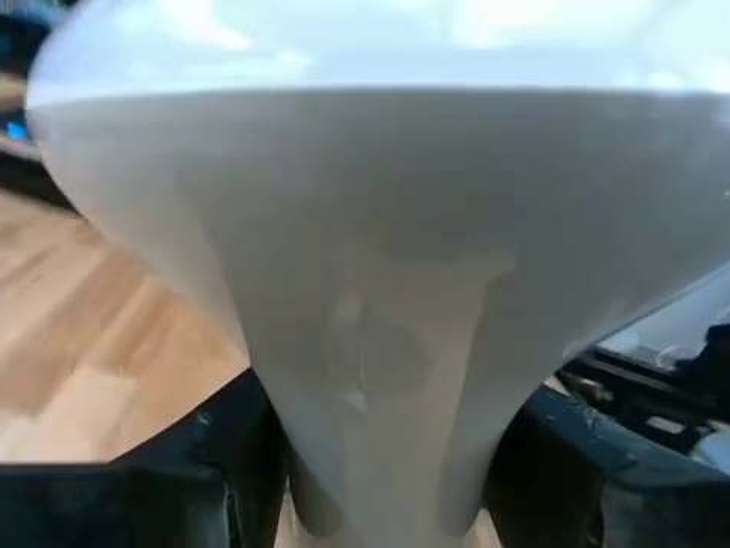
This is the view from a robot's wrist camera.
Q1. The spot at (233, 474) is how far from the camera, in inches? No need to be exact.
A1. 2 in

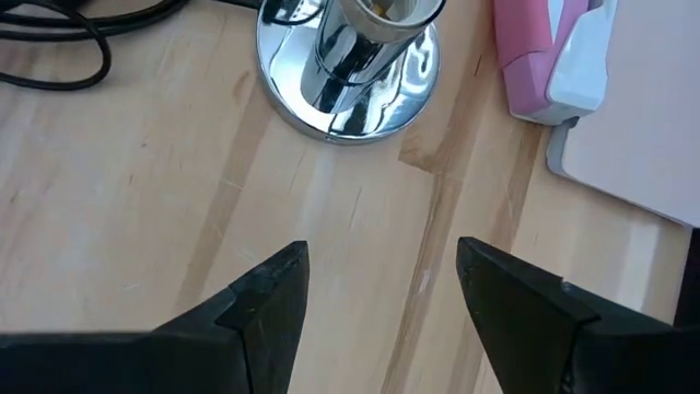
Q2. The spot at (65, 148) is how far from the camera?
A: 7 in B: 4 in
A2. A

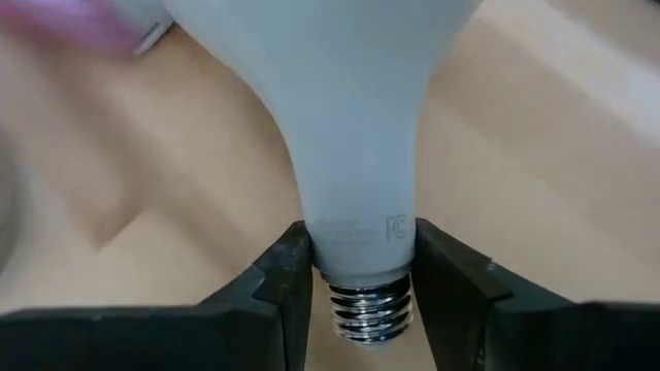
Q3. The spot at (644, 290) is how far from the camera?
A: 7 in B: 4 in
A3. B

